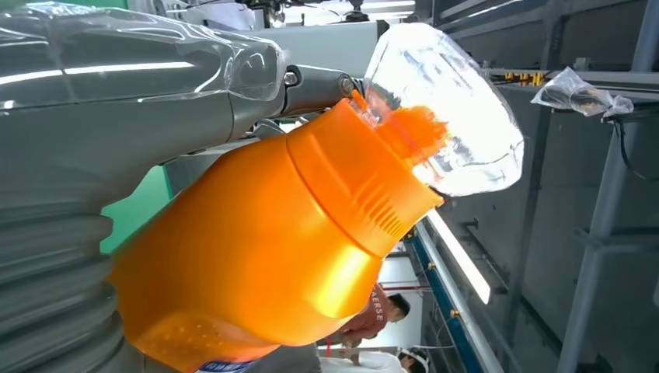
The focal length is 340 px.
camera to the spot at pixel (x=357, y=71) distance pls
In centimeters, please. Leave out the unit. 141.5
